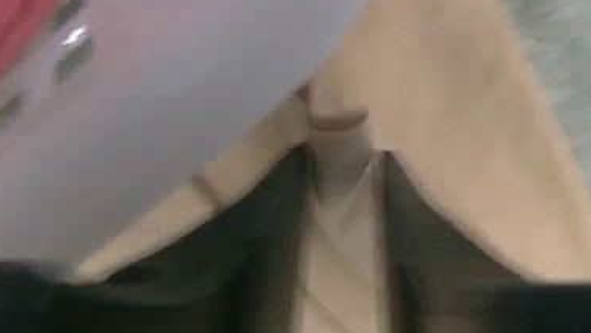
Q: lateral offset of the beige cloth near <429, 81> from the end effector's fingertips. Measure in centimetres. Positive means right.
+2.5
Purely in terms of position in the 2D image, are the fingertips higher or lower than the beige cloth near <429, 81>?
lower
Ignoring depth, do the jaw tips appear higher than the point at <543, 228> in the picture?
yes
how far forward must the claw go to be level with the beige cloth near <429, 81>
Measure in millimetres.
44
